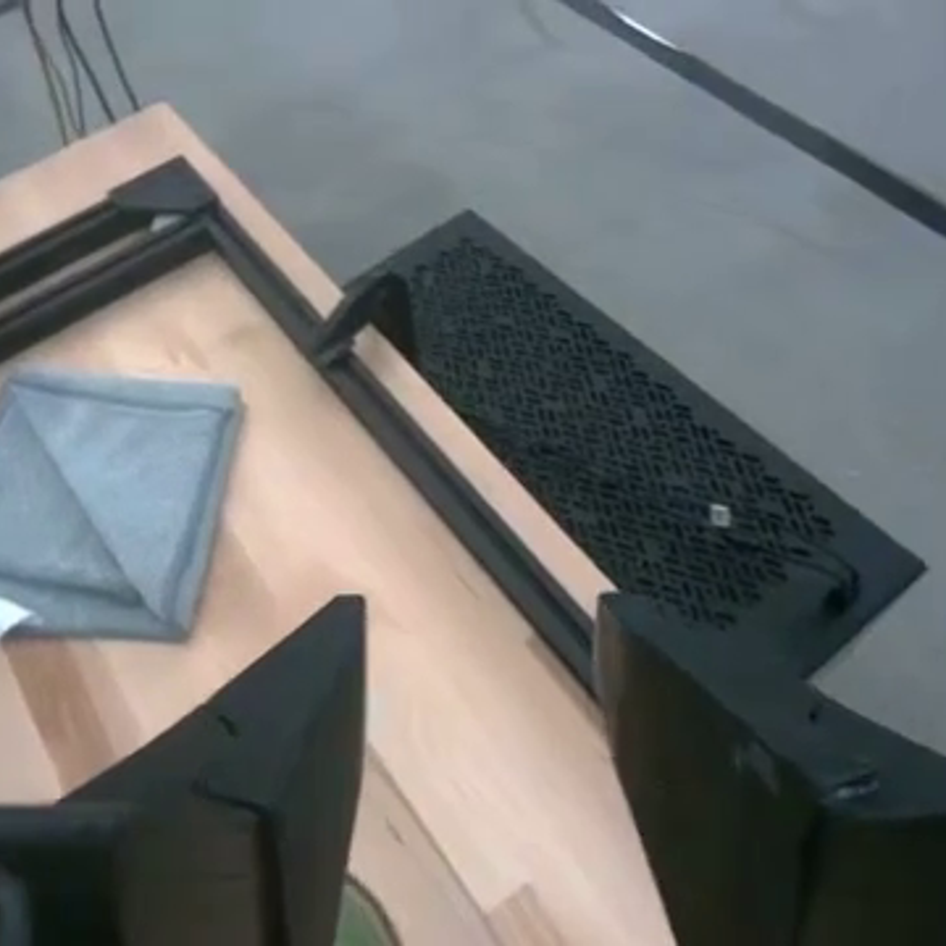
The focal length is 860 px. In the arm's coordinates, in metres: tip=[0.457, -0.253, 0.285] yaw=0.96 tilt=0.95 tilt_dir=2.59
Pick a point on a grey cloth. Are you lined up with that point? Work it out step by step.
Grey cloth: at (82, 500)
Going straight down, the gripper lands at: (482, 912)
Gap right in the picture ≈ -0.206 m
Gap up in the picture ≈ 0.200 m
Picture right, in the arm's axes = (cos(yaw), sin(yaw)) = (cos(0.96), sin(0.96)) = (0.574, 0.819)
Picture up, in the arm's axes = (-sin(yaw), cos(yaw)) = (-0.819, 0.574)
Move = gap right × picture right + gap up × picture up = -0.206 × (0.574, 0.819) + 0.200 × (-0.819, 0.574) = (-0.282, -0.054) m
Goal = tip + move = (0.457, -0.253) + (-0.282, -0.054) = (0.175, -0.307) m
Distance to move = √((-0.282)² + (-0.054)²) = 0.287 m
Lined up (within 0.02 m)? 0.287 ≥ 0.02, so no
